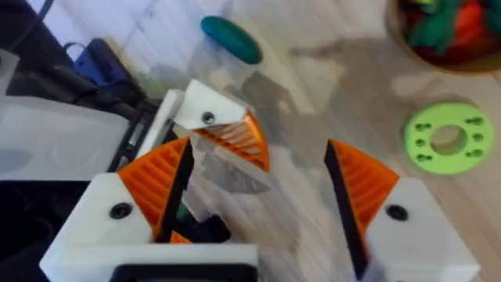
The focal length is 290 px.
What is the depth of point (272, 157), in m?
0.417
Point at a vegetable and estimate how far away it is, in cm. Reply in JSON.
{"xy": [231, 39], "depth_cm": 35.6}
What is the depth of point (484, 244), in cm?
37.0
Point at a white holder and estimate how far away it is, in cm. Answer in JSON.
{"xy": [199, 113], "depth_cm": 23.7}
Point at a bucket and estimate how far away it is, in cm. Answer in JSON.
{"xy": [446, 31], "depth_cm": 24.6}
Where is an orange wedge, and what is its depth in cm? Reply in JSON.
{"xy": [238, 140], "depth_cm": 25.4}
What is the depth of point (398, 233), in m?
0.101
